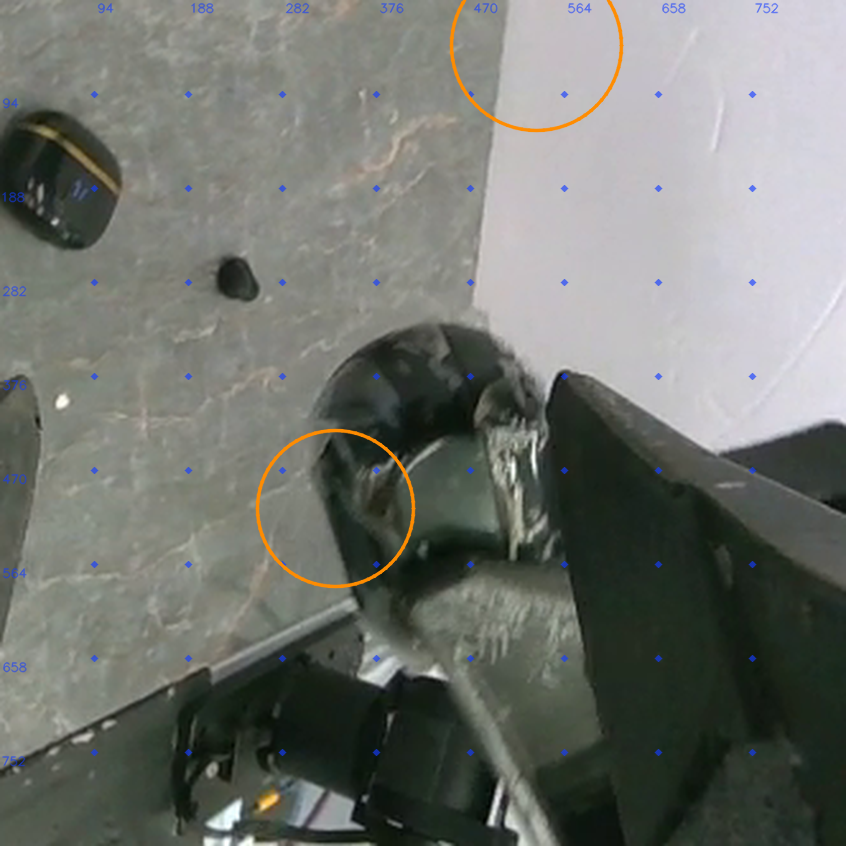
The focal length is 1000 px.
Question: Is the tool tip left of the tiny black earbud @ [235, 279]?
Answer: No.

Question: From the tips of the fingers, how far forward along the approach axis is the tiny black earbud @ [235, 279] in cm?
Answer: 23.5 cm.

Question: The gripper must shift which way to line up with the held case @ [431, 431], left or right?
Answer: Right.

